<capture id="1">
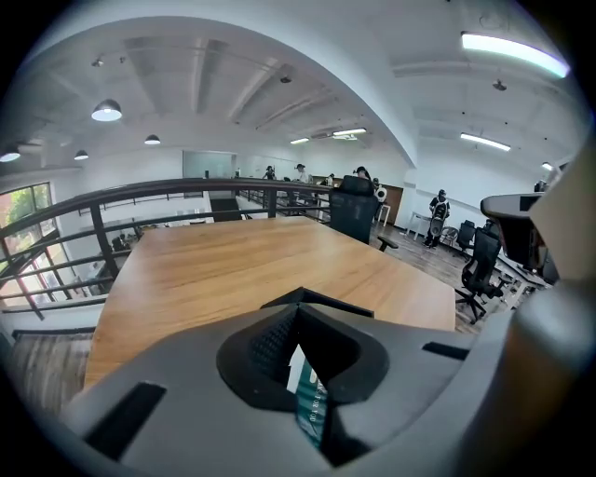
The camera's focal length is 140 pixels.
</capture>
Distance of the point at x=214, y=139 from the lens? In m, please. 4.81
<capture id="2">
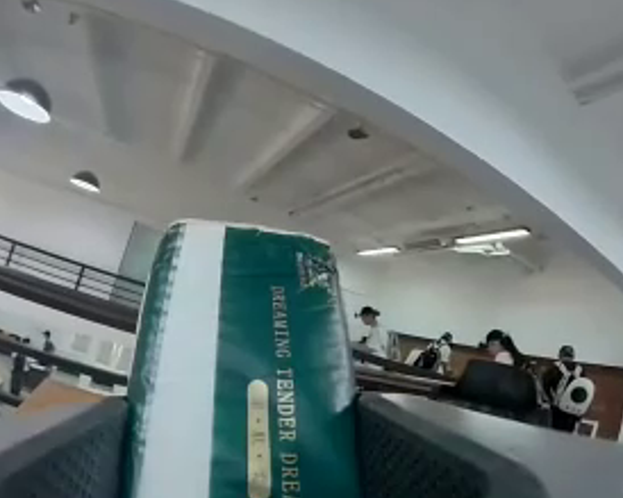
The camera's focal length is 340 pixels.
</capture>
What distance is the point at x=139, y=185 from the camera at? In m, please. 6.36
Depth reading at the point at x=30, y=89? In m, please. 2.06
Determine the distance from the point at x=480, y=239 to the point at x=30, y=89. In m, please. 5.42
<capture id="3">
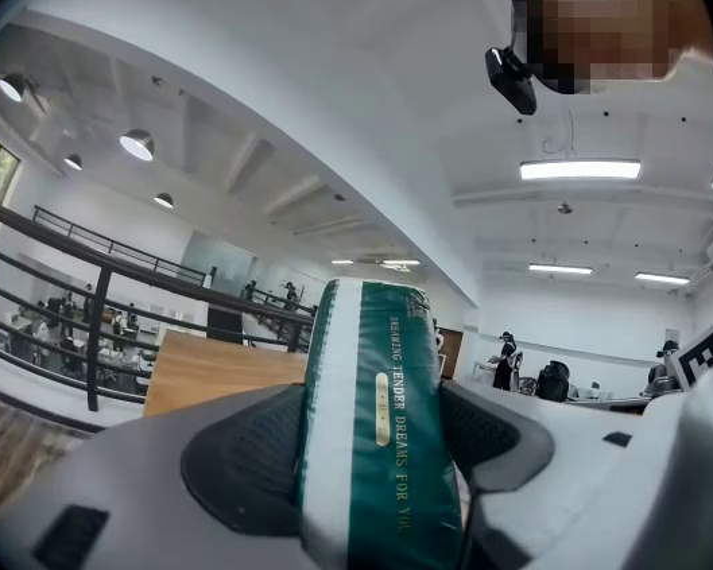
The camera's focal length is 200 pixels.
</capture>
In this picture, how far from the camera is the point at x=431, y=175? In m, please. 2.68
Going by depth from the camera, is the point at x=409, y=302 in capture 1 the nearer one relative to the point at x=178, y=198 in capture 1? Yes.
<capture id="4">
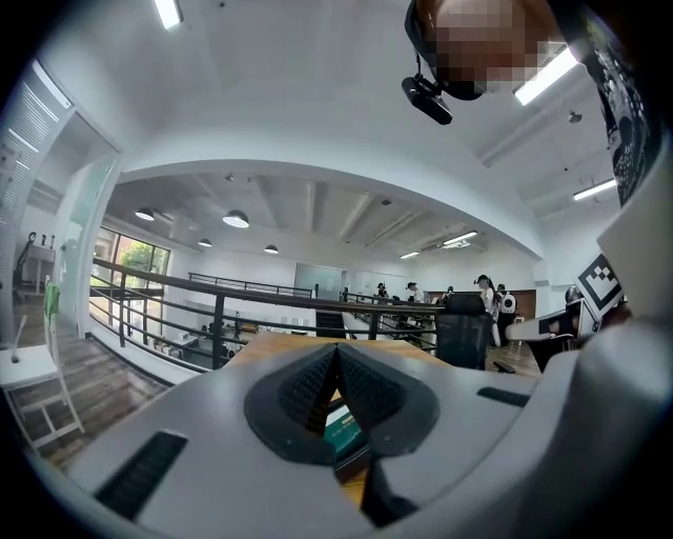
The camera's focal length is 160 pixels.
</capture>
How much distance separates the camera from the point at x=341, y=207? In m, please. 4.91
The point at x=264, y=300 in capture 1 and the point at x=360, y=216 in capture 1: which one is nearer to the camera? point at x=264, y=300 in capture 1
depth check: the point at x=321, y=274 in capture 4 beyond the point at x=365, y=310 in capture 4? Yes.
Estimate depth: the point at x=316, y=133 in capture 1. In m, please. 4.80
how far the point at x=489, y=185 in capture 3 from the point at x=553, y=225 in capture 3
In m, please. 1.53
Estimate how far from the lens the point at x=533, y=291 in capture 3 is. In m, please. 3.95
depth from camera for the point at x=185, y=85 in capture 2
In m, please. 4.00
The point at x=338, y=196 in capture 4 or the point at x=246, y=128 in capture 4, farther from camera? point at x=338, y=196 in capture 4
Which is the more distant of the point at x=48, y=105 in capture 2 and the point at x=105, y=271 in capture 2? point at x=105, y=271 in capture 2
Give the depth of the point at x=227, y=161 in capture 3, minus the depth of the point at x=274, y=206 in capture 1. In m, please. 2.95
